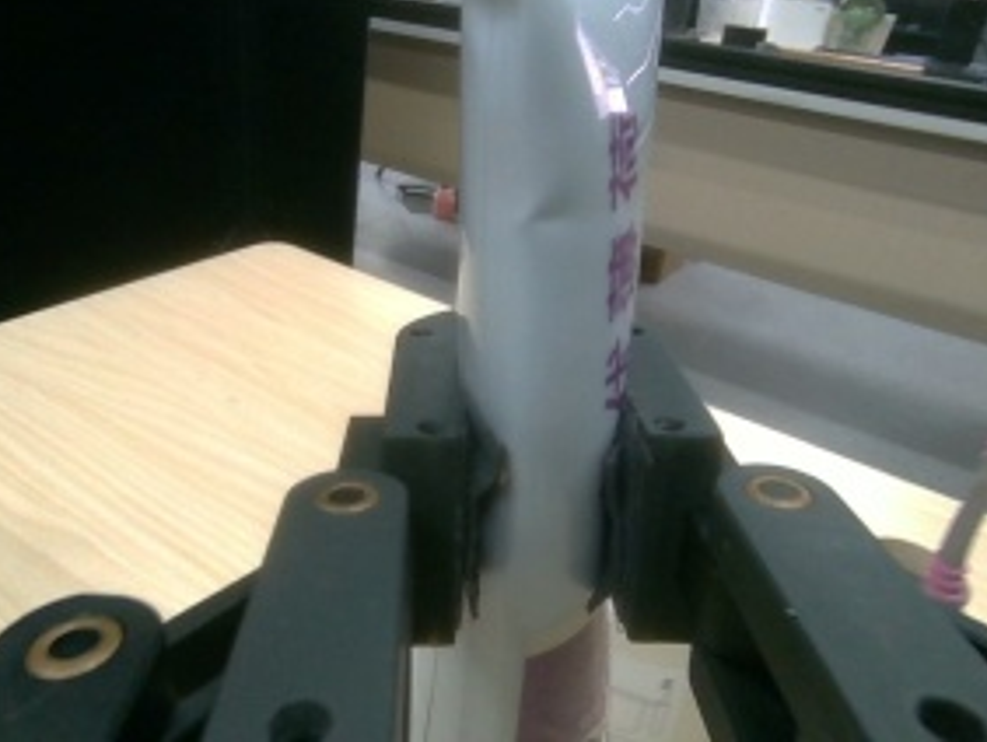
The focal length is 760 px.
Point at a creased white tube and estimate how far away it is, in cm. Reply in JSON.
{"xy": [561, 8], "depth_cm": 6.8}
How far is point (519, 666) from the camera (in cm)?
8.6
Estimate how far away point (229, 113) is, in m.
1.436
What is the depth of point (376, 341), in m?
0.536
